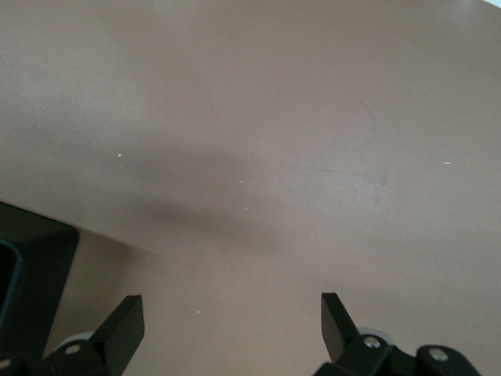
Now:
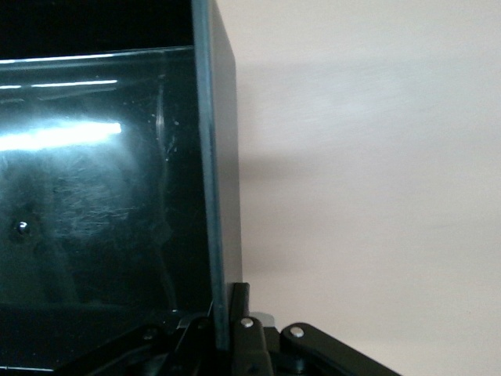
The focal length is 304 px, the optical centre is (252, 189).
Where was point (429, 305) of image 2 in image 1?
out of view
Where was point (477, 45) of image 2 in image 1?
out of view
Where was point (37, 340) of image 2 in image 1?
out of view
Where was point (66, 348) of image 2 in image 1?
out of view
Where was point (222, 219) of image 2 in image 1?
moved
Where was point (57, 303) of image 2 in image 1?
out of view
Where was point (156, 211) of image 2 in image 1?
out of view
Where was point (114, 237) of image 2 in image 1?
out of view
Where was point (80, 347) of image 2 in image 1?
out of view
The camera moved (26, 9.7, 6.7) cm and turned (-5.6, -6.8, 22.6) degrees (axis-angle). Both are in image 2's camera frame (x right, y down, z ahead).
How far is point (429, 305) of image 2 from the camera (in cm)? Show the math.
Match in image 1: out of view, so can't triangulate
Depth by eye ≈ 27.6 cm
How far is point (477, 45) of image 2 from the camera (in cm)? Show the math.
Match in image 1: out of view, so can't triangulate
Depth by eye ≈ 23.8 cm
